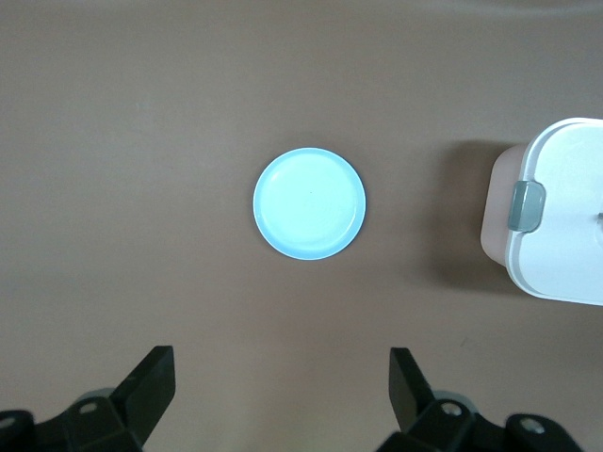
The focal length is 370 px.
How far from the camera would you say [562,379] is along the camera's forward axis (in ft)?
2.19

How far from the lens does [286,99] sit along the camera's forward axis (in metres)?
0.60

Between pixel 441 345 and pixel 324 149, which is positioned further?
pixel 441 345

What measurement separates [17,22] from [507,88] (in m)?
0.80

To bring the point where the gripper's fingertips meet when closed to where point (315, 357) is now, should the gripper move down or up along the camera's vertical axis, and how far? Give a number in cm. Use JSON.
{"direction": "down", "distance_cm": 16.9}

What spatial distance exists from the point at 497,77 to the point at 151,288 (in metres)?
0.69

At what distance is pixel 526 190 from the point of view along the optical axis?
46.4 cm

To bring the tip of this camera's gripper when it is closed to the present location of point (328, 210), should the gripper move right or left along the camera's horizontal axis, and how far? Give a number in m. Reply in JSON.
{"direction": "right", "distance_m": 0.051}

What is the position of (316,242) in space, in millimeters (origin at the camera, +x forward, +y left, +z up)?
(624, -20, -21)

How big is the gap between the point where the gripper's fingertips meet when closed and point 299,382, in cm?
54.8

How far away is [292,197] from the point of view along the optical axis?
61.4cm

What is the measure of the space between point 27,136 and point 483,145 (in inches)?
30.14

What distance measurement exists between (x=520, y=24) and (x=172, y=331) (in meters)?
0.78

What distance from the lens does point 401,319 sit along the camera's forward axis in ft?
2.14

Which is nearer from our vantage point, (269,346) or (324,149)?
(324,149)

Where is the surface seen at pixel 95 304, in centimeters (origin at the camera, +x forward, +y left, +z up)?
(64.7, 37.3, -13.3)

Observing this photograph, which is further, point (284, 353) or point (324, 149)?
point (284, 353)

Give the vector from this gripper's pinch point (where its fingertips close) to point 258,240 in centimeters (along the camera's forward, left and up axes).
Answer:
(46.7, 6.9, 4.4)

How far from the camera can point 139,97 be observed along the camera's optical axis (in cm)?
59.9

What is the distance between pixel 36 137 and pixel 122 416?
66.9cm

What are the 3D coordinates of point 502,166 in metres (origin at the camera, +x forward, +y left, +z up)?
(0.555, -0.303, 0.098)

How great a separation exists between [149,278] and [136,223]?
0.10 metres

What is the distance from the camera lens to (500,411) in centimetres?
67.5

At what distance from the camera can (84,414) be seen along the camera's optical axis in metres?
0.10

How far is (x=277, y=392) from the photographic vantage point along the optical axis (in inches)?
26.38
